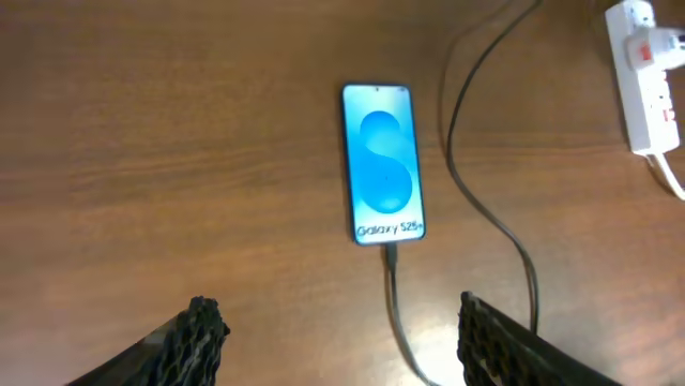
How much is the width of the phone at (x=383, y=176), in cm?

Side to side, the width of the phone at (x=383, y=176) is about 7.3cm.

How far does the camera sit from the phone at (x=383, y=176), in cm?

In camera coordinates, the phone at (x=383, y=176) has a depth of 33.8cm.

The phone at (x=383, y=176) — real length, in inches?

The estimate for the length of the phone at (x=383, y=176) is 6.1in.

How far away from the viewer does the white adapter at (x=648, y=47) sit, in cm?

The white adapter at (x=648, y=47) has a depth from the camera of 42.2cm.

